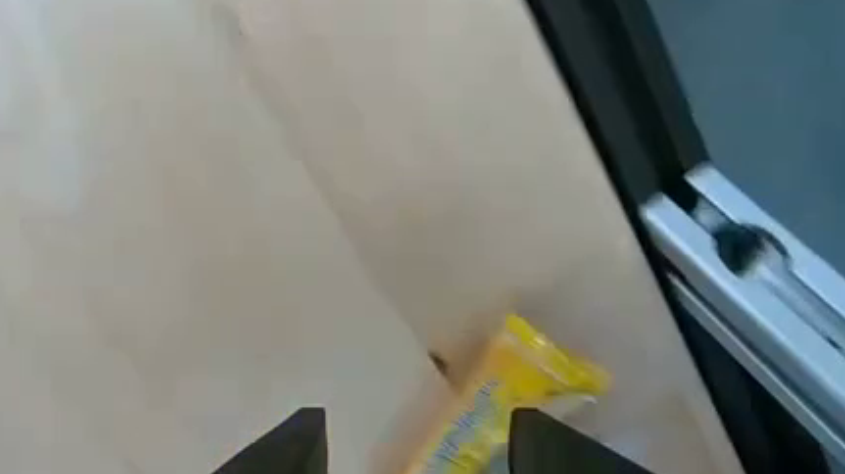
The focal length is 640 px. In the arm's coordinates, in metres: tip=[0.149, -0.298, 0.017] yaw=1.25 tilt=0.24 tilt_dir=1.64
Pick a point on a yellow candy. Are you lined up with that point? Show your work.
Yellow candy: pixel (473, 449)
Going straight down, the gripper lands at: (384, 383)
Offset right in the image ≈ 0.019 m
Offset up in the image ≈ -0.015 m
Image right, in the arm's axes = (cos(yaw), sin(yaw)) = (cos(1.25), sin(1.25)) = (0.315, 0.949)
Image up, in the arm's axes = (-sin(yaw), cos(yaw)) = (-0.949, 0.315)
Move = offset right × image right + offset up × image up = 0.019 × (0.315, 0.949) + (-0.015) × (-0.949, 0.315) = (0.020, 0.013) m
New position = tip + move = (0.149, -0.298) + (0.020, 0.013) = (0.169, -0.285) m
Length of the move = √(0.020² + 0.013²) = 0.024 m
Lined up (within 0.02 m)? 0.024 ≥ 0.02, so no
